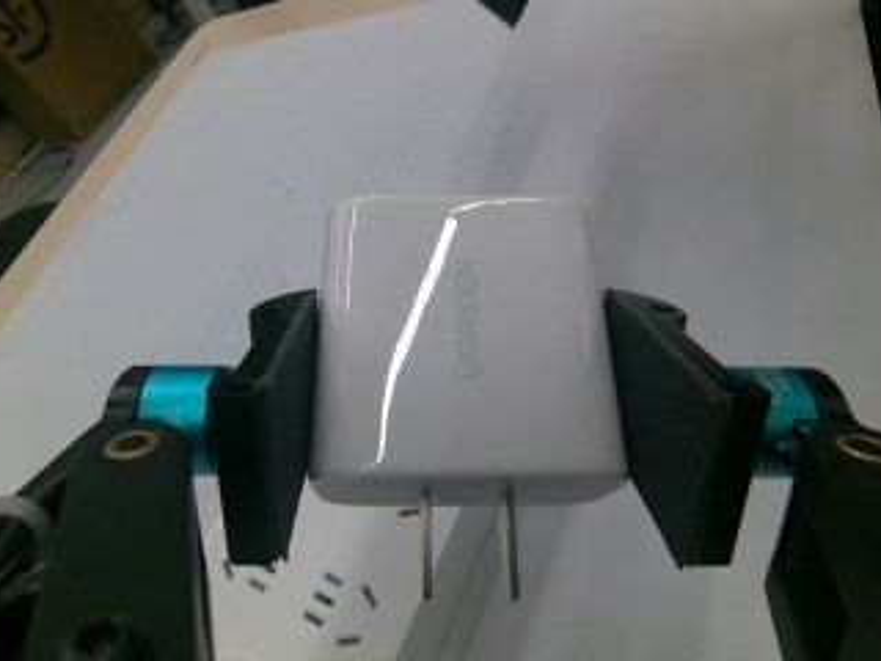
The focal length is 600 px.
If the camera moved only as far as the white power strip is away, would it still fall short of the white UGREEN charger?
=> No
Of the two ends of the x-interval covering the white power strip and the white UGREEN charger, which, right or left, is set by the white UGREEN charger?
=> Right
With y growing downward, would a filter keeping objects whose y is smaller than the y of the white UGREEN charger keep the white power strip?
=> No
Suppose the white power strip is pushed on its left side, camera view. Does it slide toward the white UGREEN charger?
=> Yes
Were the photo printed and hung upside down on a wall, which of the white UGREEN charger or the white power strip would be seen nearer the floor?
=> The white UGREEN charger
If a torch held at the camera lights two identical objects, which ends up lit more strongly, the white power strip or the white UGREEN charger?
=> The white UGREEN charger
